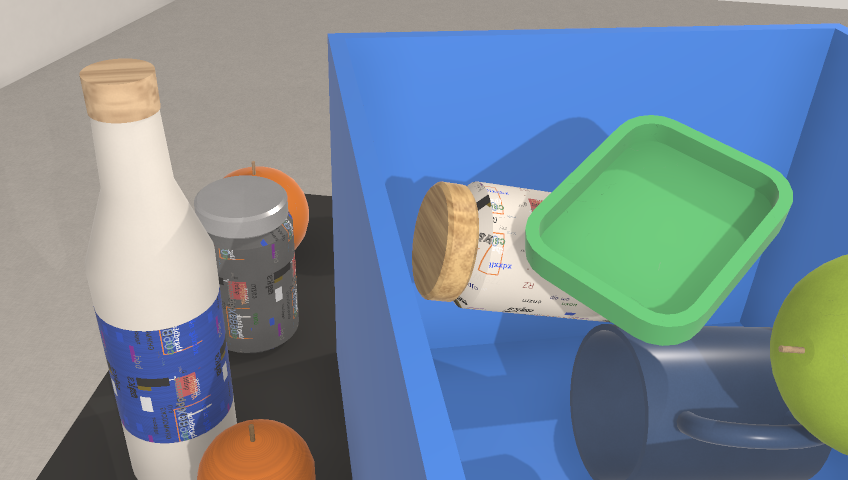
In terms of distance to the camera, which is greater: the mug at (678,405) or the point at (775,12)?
The point at (775,12)
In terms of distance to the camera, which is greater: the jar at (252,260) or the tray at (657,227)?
The jar
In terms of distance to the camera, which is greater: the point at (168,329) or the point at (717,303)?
The point at (168,329)
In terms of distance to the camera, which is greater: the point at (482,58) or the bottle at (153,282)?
The point at (482,58)
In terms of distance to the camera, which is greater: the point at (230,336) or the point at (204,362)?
The point at (230,336)
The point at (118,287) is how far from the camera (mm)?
About 358 mm
